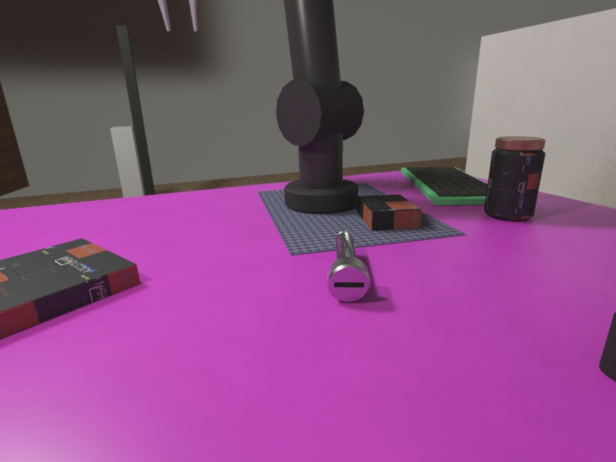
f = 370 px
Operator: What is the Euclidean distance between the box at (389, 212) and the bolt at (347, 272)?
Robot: 8.1 inches.
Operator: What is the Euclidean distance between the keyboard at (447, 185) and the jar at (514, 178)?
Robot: 7.1 inches.
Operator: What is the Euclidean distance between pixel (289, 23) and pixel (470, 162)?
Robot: 26.5 inches.
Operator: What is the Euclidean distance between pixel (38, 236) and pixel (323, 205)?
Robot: 16.3 inches.
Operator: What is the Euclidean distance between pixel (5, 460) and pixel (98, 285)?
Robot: 6.8 inches.
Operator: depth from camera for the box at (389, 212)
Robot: 19.7 inches.
